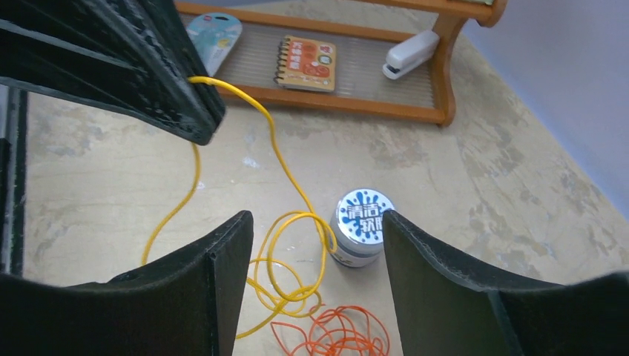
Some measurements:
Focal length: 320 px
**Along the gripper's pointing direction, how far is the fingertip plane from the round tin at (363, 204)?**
10.2 centimetres.

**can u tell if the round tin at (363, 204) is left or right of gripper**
Right.

